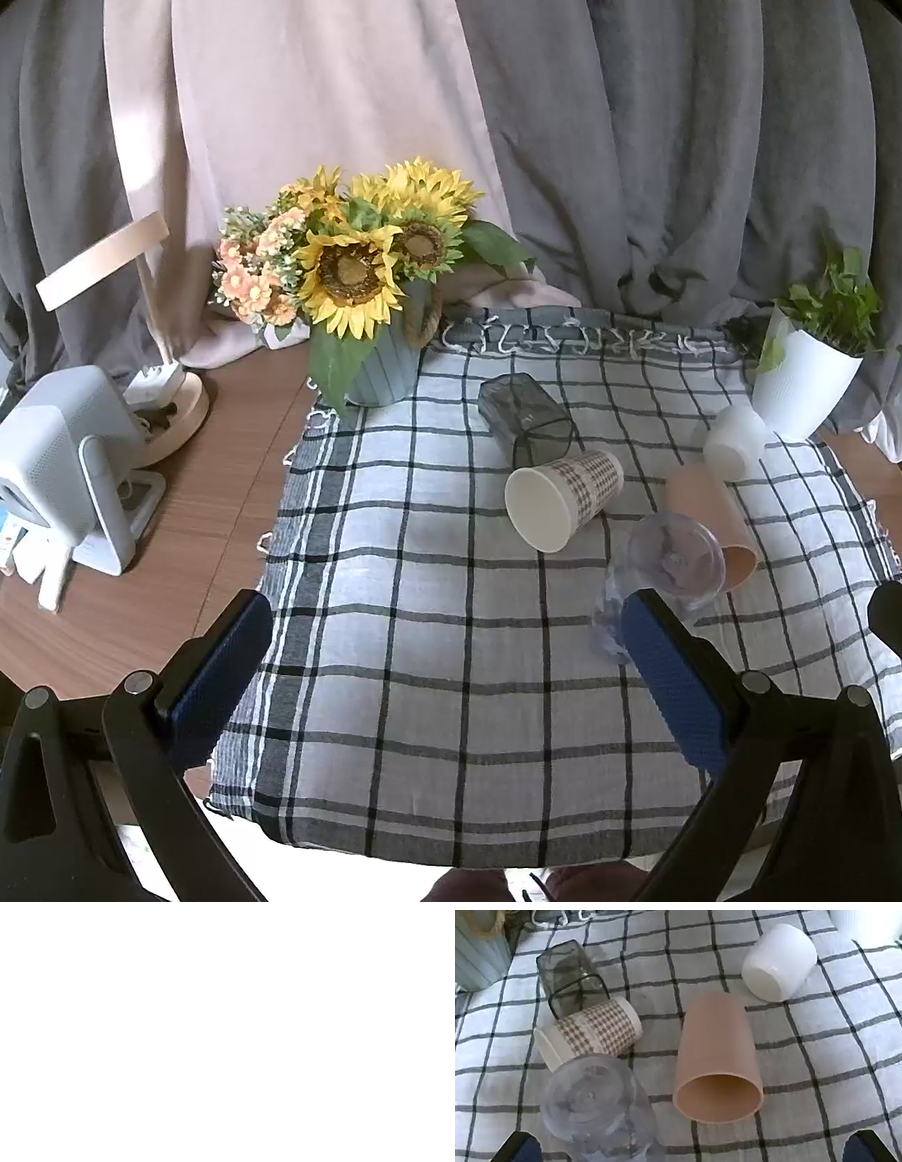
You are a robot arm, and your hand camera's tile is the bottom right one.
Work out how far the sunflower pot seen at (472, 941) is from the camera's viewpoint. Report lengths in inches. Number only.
18.0

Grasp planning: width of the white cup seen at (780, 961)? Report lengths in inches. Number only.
2.5

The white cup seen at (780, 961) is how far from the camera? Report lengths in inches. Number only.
15.3

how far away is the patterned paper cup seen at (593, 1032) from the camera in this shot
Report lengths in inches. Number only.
14.2

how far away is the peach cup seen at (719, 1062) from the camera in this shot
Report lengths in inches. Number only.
12.0

